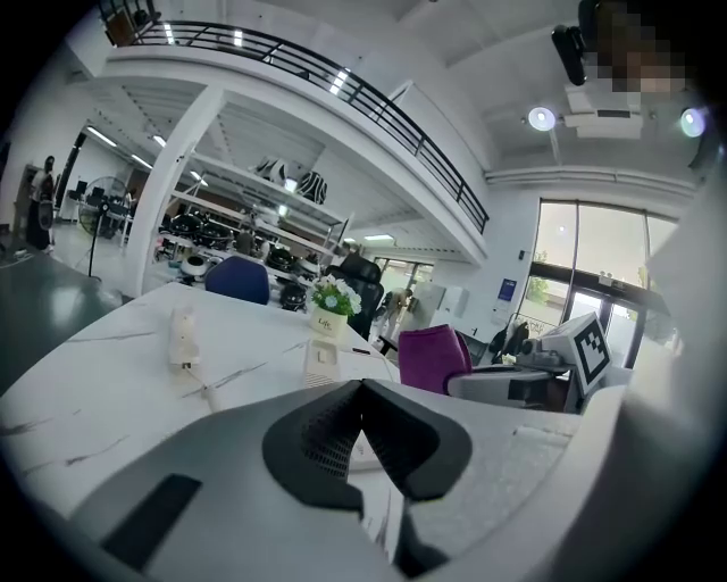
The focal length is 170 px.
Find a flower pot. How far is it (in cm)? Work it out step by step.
Pixel: (329, 324)
Edge pixels: (311, 317), (344, 328)
Span in pixels = √((344 − 311)² + (328 − 317)²) = 35 px
Actual span ≈ 11.6 cm
Depth = focal length × actual span / span in pixels = 170 × 11.6 / 35 = 56.3 cm
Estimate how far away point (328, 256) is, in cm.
200.1
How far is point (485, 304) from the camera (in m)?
3.117
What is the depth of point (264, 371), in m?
0.265
